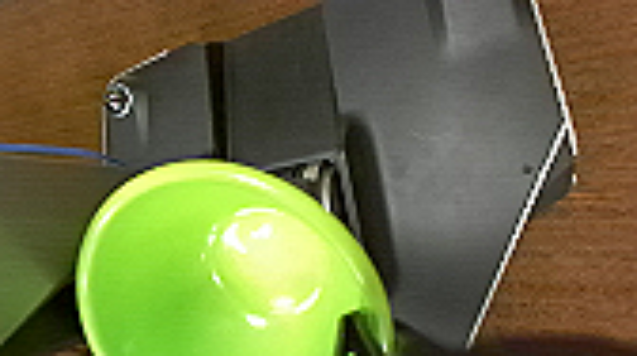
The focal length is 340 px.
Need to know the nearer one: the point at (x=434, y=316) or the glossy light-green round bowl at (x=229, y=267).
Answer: It's the glossy light-green round bowl at (x=229, y=267).
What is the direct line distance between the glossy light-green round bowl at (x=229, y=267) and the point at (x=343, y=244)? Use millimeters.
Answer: Just about 75 millimeters.
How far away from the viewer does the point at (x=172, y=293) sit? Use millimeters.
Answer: 156 millimeters or so.
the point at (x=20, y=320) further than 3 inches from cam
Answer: yes
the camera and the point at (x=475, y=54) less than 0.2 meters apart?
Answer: no
